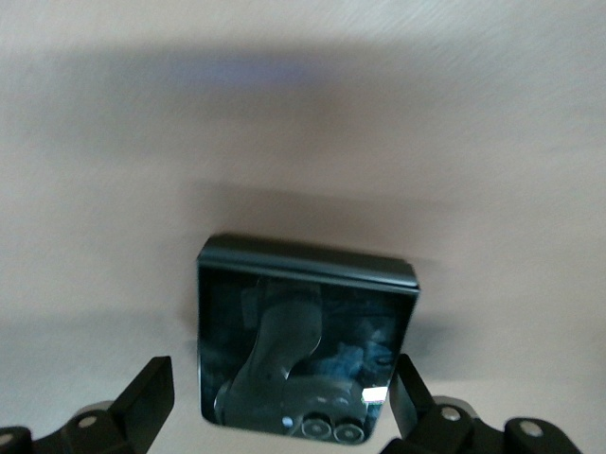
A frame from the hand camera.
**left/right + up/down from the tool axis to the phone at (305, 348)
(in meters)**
0.010 m to the right and 0.024 m up.

